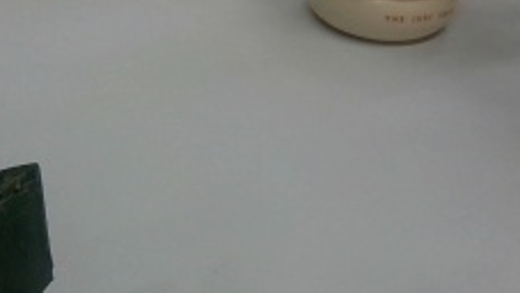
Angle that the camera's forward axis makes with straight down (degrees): 49 degrees
